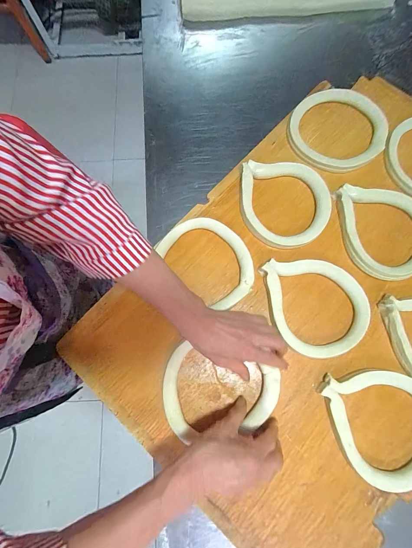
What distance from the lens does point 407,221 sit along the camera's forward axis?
453 mm

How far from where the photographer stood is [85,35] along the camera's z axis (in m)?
1.636

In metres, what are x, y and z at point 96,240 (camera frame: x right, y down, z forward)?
(-0.114, -0.035, 0.267)

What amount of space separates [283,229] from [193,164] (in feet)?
0.688

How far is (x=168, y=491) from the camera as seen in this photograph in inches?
10.94

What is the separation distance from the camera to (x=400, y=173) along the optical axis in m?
0.492

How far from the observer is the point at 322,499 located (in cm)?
36.9

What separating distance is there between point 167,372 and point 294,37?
29.97 inches

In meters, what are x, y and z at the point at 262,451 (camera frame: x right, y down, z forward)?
(0.070, 0.219, 0.317)

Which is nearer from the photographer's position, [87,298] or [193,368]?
[193,368]

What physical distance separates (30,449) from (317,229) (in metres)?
1.299

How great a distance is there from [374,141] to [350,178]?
0.278ft

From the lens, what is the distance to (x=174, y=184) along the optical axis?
480 mm

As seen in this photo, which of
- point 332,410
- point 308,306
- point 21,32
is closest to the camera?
point 332,410

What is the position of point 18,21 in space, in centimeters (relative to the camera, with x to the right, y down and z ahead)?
(-105.8, -143.1, 145.7)

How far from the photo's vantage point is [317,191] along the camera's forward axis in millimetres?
458

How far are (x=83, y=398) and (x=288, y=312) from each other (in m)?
1.084

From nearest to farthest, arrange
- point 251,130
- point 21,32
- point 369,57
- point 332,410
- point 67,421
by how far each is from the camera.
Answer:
point 332,410 → point 251,130 → point 369,57 → point 67,421 → point 21,32

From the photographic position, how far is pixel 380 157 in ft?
1.600

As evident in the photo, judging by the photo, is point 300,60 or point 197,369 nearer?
point 197,369

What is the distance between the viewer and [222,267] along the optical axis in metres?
0.439

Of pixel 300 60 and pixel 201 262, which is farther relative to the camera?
pixel 300 60

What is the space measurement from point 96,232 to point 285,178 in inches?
14.23
